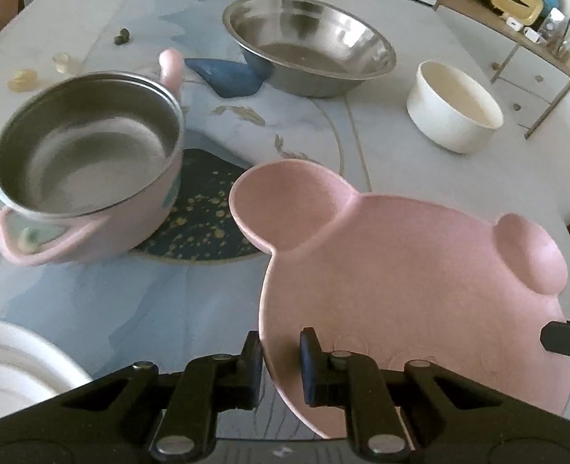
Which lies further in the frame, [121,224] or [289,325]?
[121,224]

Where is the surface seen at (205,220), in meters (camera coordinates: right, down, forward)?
(-0.058, -0.009, 0.258)

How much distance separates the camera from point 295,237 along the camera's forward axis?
0.189 metres

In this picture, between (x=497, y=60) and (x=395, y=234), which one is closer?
(x=395, y=234)

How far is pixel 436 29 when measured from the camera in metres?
0.602

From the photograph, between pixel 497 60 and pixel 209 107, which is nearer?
pixel 209 107

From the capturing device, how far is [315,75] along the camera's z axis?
30.3 centimetres

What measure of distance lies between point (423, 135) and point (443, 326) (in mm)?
258

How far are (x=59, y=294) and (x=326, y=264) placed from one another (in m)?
0.174

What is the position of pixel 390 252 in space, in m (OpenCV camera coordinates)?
(0.061, 0.012, 0.204)

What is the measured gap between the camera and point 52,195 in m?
0.208

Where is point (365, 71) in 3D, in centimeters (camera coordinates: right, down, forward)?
(8.8, -17.9, 36.6)

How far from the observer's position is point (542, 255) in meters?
0.210

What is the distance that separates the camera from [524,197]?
1.229ft

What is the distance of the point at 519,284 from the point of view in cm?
20.2

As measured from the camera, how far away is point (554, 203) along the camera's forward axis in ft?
1.283

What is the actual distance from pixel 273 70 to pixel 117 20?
257 mm

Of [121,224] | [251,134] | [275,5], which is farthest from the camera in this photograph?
[275,5]

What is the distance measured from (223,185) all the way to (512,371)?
0.243m

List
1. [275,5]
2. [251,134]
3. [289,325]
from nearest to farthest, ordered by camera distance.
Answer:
[289,325], [251,134], [275,5]

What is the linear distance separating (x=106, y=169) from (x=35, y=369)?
0.142 metres

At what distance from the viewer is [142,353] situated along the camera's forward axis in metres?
0.199

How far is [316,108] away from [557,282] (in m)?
0.274
